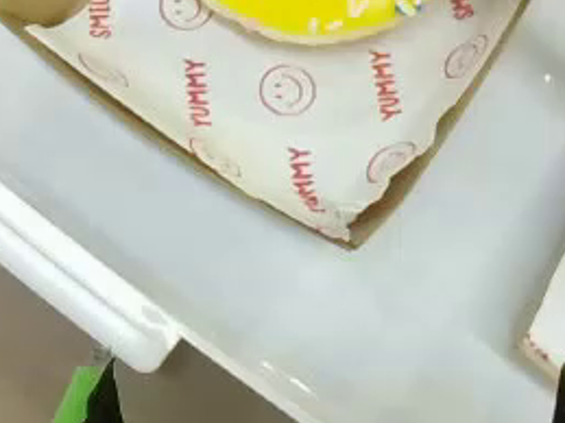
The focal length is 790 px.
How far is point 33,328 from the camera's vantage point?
0.798ft

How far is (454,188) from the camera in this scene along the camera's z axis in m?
0.25

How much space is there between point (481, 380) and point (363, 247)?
0.06 m

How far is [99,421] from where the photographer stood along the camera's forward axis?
12.8cm

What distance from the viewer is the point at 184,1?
247 millimetres

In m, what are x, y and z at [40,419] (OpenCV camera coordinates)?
(-0.078, 0.067, 0.241)

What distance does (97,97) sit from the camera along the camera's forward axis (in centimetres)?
23.6

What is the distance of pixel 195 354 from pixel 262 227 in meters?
0.05

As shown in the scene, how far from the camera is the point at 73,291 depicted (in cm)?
22.0

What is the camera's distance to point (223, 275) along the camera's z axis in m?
0.24

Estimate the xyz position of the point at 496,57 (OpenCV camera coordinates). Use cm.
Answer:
(6.5, -4.7, 23.2)

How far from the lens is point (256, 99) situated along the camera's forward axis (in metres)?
0.25

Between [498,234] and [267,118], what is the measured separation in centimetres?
8.3

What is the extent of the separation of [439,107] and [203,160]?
0.08 meters

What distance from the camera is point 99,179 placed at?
0.24 m

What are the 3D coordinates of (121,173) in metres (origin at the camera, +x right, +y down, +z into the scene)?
(-0.050, -0.012, 0.241)

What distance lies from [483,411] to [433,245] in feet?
0.18

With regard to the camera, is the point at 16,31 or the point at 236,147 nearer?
the point at 16,31

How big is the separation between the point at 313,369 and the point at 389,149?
0.238 ft
